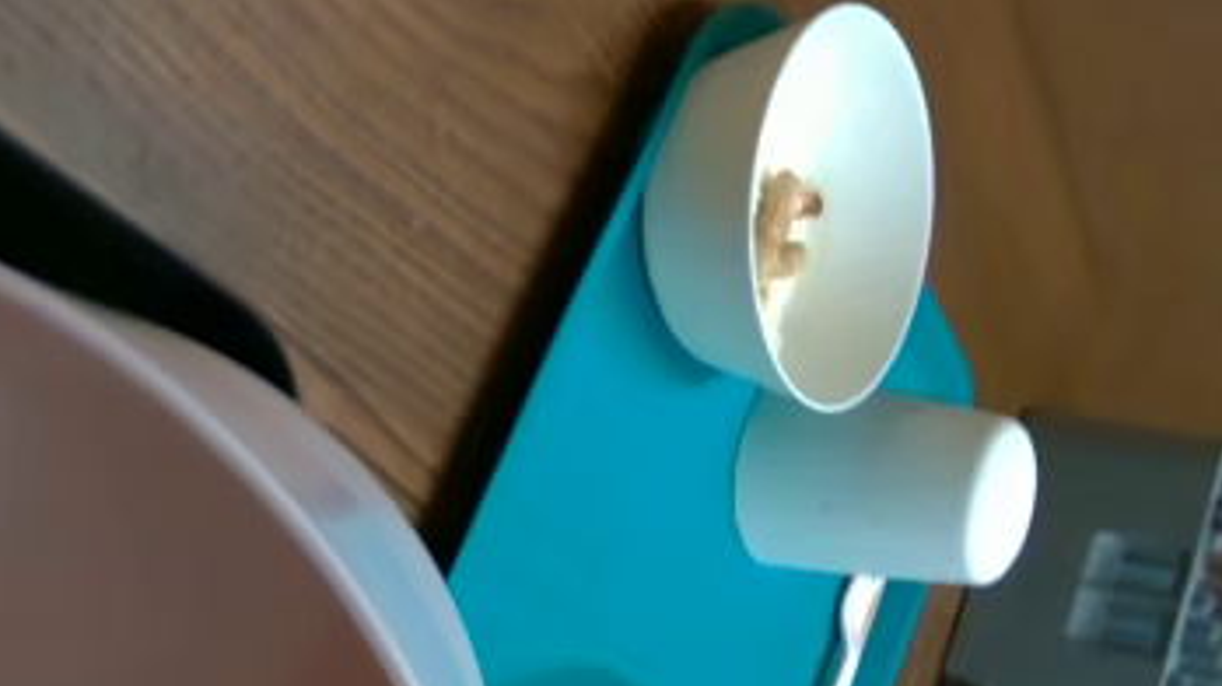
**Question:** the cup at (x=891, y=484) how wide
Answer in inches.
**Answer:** 2.5 inches.

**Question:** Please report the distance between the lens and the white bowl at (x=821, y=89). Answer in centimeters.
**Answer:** 37.5 centimeters.

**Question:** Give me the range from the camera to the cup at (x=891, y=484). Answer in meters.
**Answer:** 0.383 meters.

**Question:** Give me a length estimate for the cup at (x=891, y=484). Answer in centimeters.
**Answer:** 9.8 centimeters.

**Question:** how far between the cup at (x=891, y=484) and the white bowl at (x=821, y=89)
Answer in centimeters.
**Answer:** 13.3 centimeters.

